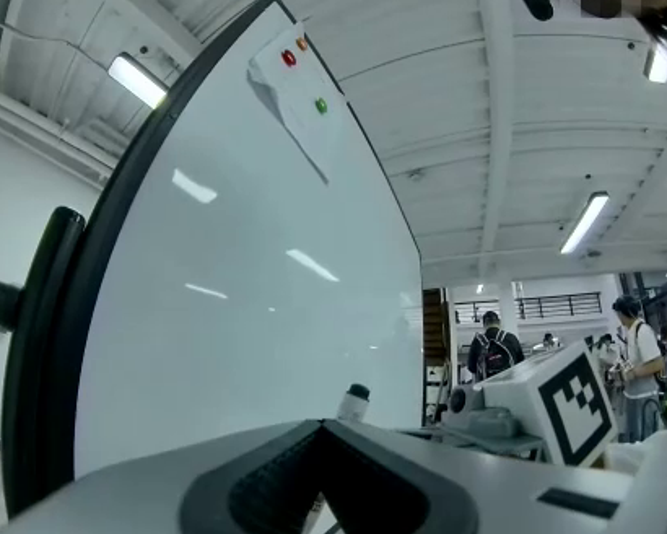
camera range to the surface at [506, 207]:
266.5 centimetres
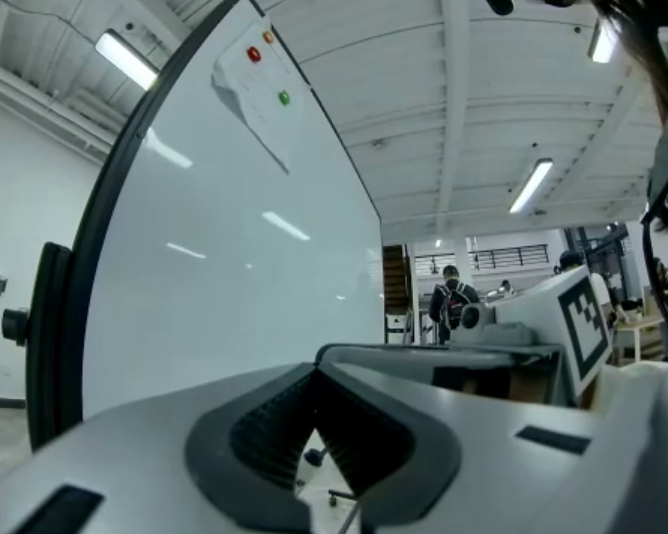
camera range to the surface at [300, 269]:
39.2 centimetres
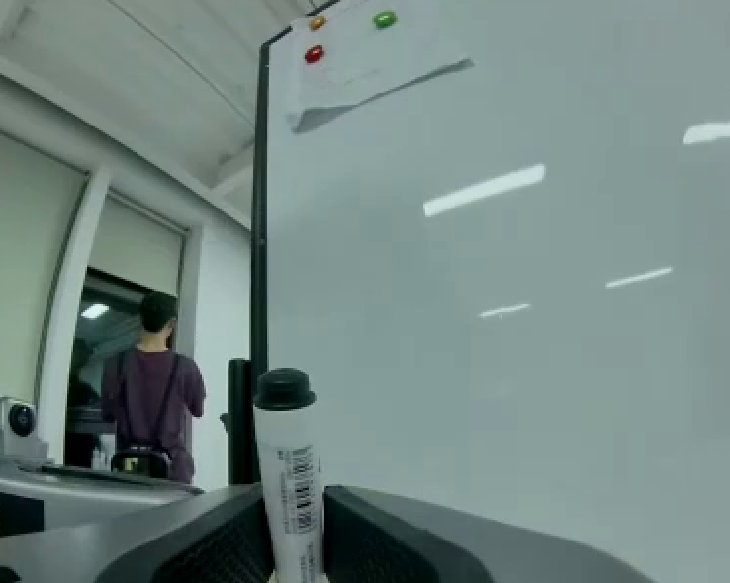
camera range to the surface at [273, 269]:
26.3 centimetres
